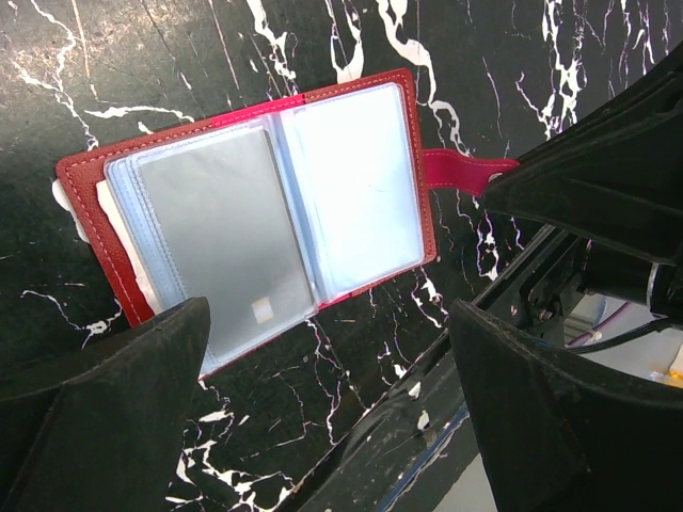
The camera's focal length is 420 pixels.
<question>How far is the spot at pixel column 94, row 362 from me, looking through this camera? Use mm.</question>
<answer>86 mm</answer>
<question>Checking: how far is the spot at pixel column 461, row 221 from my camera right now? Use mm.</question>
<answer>277 mm</answer>
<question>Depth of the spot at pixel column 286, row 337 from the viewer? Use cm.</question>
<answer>21.4 cm</answer>
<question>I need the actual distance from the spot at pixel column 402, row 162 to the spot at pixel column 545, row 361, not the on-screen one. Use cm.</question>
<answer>13.9 cm</answer>
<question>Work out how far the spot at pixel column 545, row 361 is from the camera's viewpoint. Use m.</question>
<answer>0.089 m</answer>
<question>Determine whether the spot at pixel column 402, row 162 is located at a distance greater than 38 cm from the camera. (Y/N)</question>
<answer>N</answer>
